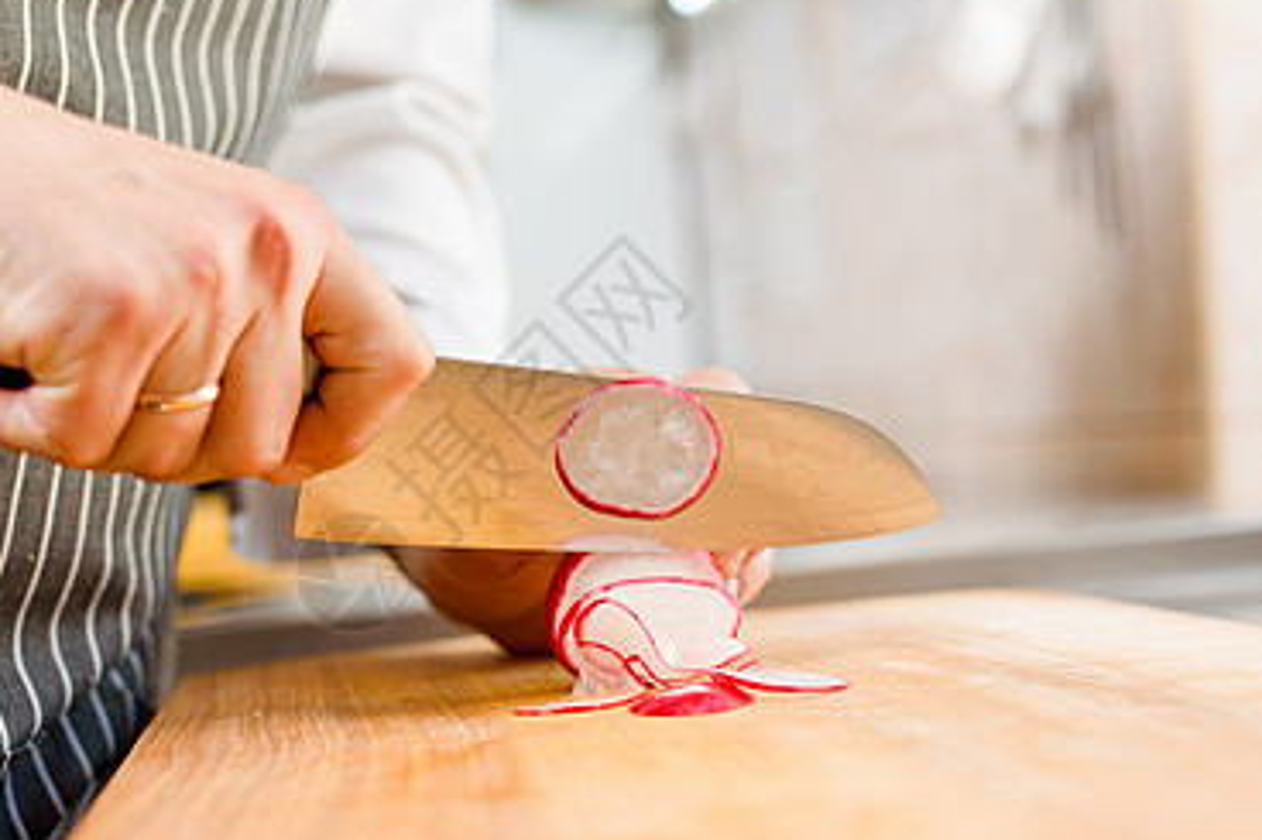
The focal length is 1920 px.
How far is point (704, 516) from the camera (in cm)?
49.5
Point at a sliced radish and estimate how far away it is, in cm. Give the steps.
Pixel: (656, 629)
Endpoints: (564, 632), (735, 629)
Apparent size = √((735 − 564)² + (632 − 629)²) = 171 px
True size ≈ 4.2 cm
Depth = focal length × true size ÷ apparent size = 1920 × 4.2 ÷ 171 = 47.2 cm
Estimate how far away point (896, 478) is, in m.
0.51
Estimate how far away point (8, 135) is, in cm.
36.3
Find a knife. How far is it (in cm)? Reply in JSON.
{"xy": [430, 444], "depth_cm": 47.6}
